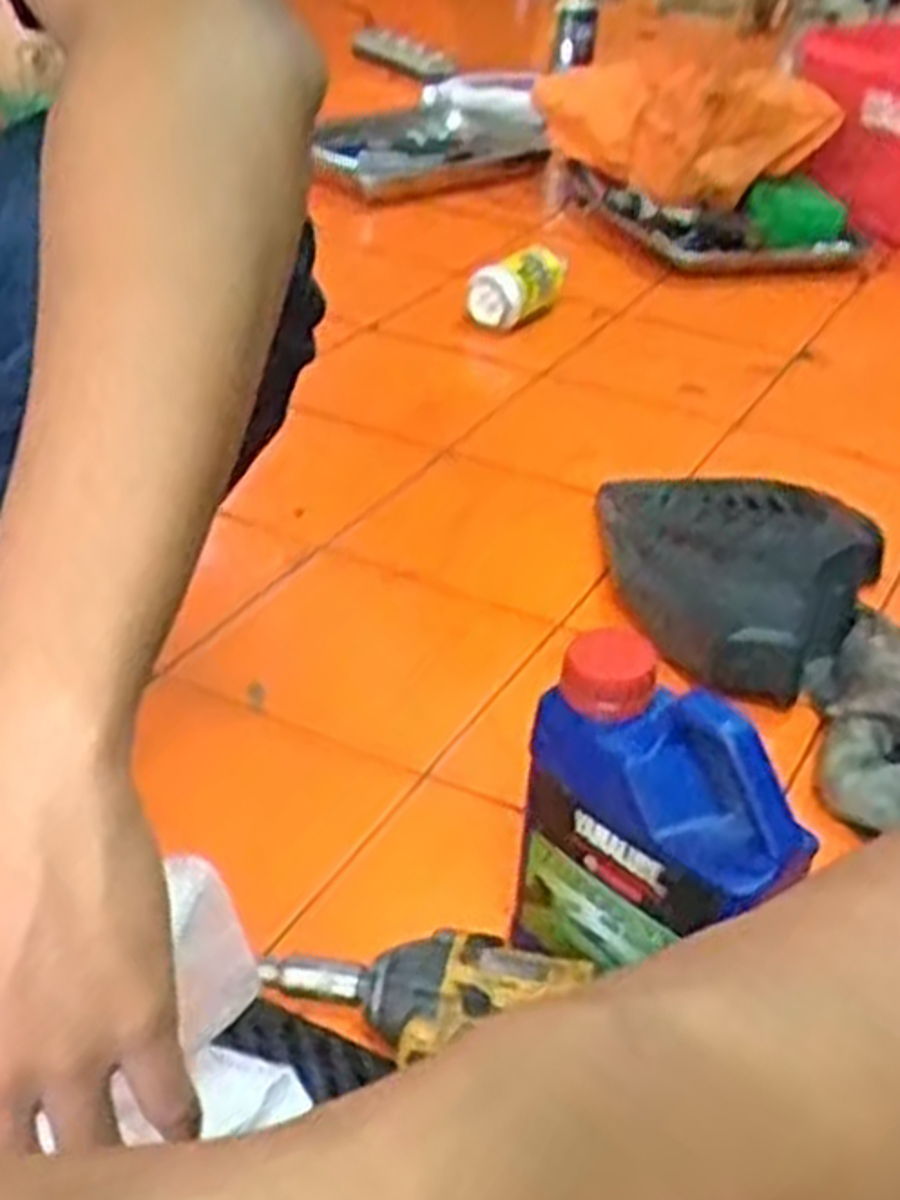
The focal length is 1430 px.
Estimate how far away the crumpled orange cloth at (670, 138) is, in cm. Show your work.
Opposite edges: (533, 93), (837, 131)
Physical size ≈ 36.1 cm
Size in pixels = √((837 - 533)² + (131 - 93)²) = 306 px
Distance from the camera = focal length × physical size / size in pixels = 1430 × 36.1 / 306 = 168.7 cm
